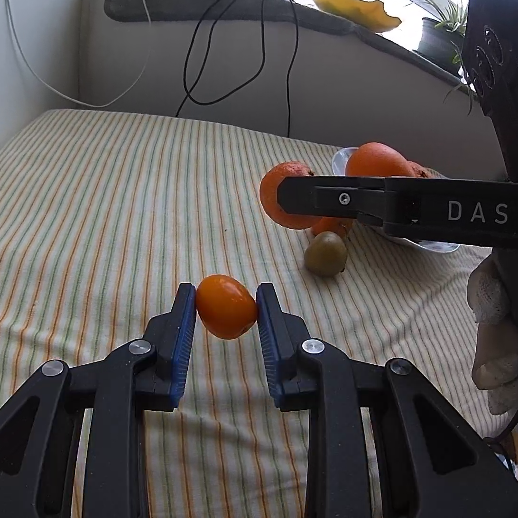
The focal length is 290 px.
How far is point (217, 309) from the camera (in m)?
0.110
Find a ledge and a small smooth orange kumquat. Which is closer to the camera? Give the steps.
Ledge: at (236, 8), depth ≈ 38.0 cm
Small smooth orange kumquat: at (226, 306), depth ≈ 11.0 cm
Compare the depths: 11.0 < 38.0
Closer to the camera: small smooth orange kumquat
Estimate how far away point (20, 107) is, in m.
0.282
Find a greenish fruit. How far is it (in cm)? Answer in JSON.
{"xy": [326, 254], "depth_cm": 20.4}
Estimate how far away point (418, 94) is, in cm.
48.2
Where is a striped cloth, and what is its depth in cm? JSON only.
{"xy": [80, 234], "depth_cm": 19.8}
